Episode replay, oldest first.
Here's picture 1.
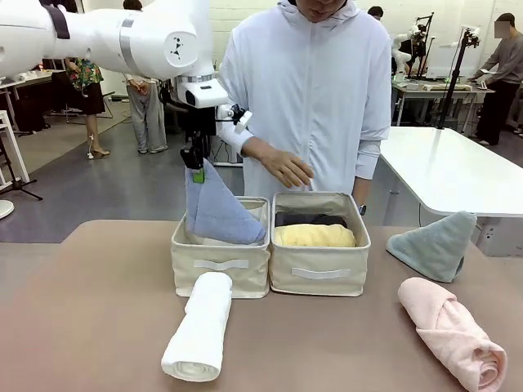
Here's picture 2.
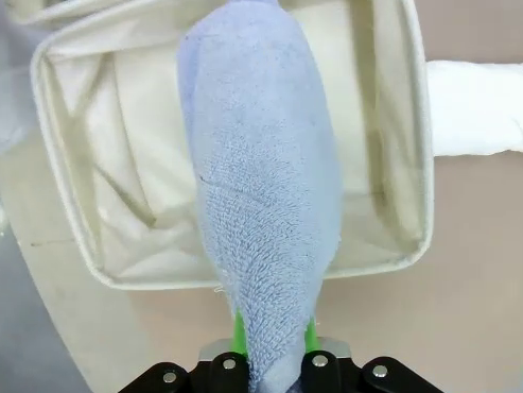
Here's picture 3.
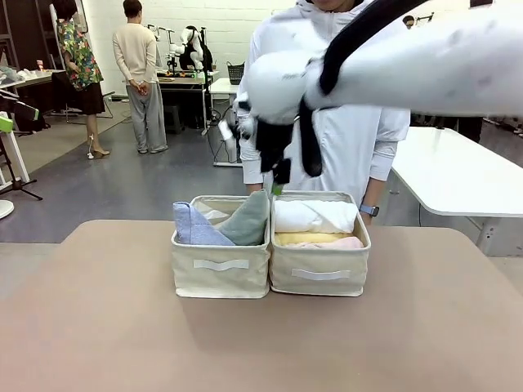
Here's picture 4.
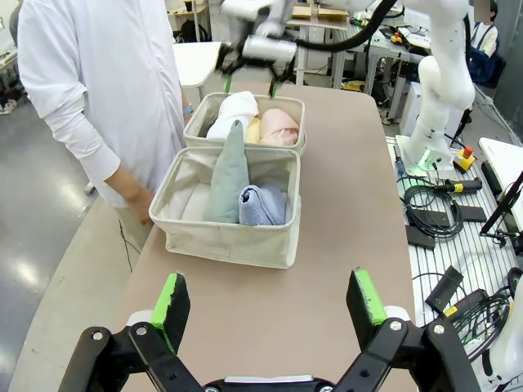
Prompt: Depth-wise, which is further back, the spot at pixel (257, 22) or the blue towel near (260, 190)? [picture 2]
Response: the spot at pixel (257, 22)

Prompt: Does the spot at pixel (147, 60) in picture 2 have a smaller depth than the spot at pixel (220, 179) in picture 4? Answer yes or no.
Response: yes

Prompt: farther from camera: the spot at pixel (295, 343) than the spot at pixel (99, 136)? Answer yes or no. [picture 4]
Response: no

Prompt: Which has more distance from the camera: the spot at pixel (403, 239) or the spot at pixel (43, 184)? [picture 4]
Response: the spot at pixel (43, 184)

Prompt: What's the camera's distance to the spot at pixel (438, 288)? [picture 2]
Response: 16.9 in

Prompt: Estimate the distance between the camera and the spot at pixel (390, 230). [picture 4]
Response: 25.8 in

